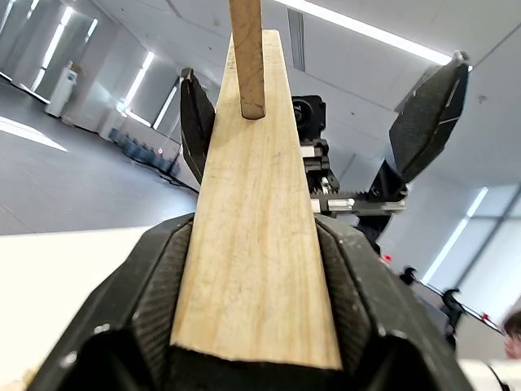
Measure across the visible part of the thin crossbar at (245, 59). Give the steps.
Real size ≈ 1.1 cm
Edges: (235, 60), (262, 59)
Size in the image = √((262 − 235)² + (60 − 59)²) = 27 px
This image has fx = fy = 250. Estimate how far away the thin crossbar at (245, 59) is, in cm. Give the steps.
Depth = focal length × real size ÷ size in the image = 250 × 1.1 ÷ 27 = 10.2 cm
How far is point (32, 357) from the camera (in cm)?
29.0
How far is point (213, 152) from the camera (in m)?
0.102
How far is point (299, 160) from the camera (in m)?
0.099
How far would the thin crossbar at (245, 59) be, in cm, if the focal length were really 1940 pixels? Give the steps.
Depth = focal length × real size ÷ size in the image = 1940 × 1.1 ÷ 27 = 79.0 cm
